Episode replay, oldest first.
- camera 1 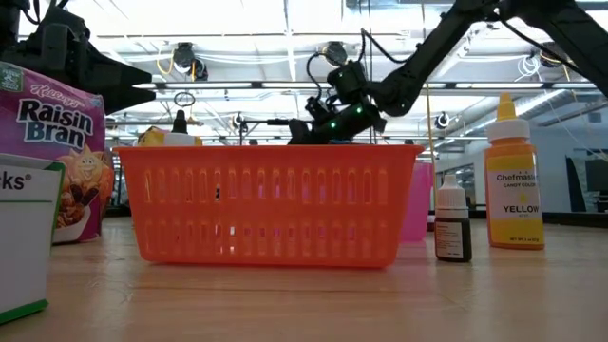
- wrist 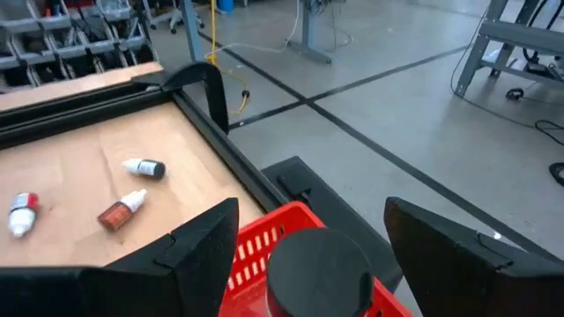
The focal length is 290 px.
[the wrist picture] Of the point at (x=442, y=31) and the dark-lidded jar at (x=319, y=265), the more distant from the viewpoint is the point at (x=442, y=31).
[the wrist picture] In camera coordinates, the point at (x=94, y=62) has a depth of 5.6 feet.
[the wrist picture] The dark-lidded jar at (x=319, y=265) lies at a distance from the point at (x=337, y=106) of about 6.9 feet.
